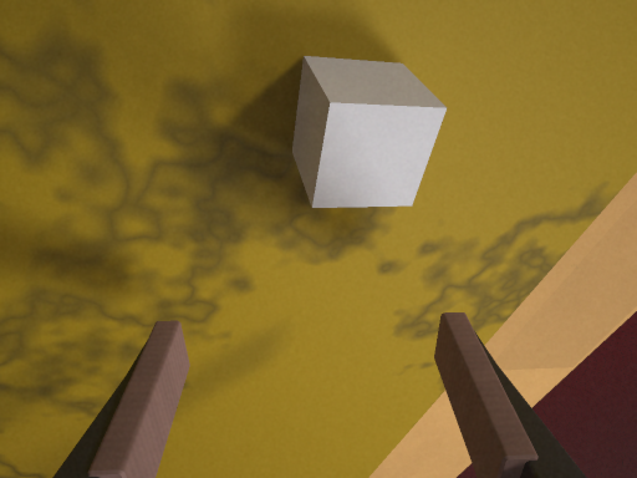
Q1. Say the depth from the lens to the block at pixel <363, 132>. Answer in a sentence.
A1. The distance between the lens and the block at pixel <363, 132> is 8.2 cm.

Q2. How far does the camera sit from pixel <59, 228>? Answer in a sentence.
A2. The distance from the camera to pixel <59, 228> comes out to 10.8 cm.

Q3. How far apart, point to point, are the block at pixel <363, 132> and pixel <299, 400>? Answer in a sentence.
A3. The distance from the block at pixel <363, 132> to pixel <299, 400> is 14.8 cm.

